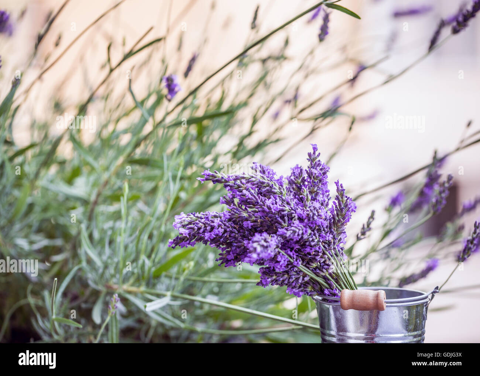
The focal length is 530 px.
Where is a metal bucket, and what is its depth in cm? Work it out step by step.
Position in the image: (376, 321)
Edge pixels: (320, 324), (425, 313)
Span in the image = sqrt((425 - 320)^2 + (324 - 313)^2) = 106 px
Real span: about 7.5 cm
Distance from the camera = focal length * real span / span in the image = 530 * 7.5 / 106 = 37.5 cm
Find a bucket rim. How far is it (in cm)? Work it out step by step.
Position in the image: (388, 302)
Edge pixels: (312, 298), (435, 291)
Span in the image = sqrt((435 - 312)^2 + (298 - 291)^2) = 123 px
Real span: about 8.6 cm
Distance from the camera = focal length * real span / span in the image = 530 * 8.6 / 123 = 37.1 cm
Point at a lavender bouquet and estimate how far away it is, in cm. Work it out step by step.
Position in the image: (278, 227)
Edge pixels: (176, 216), (343, 243)
Span in the image = sqrt((343 - 176)^2 + (243 - 216)^2) = 169 px
Real span: about 12.0 cm
Distance from the camera = focal length * real span / span in the image = 530 * 12.0 / 169 = 37.6 cm
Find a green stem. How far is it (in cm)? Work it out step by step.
Position in the image: (215, 303)
Edge pixels: (110, 286), (318, 326)
Span in the image = sqrt((318 - 110)^2 + (326 - 286)^2) = 212 px
Real span: about 16.9 cm
Distance from the camera = focal length * real span / span in the image = 530 * 16.9 / 212 = 42.2 cm
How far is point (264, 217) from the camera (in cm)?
37.5
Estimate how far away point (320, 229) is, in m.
0.37
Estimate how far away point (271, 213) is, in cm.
37.0
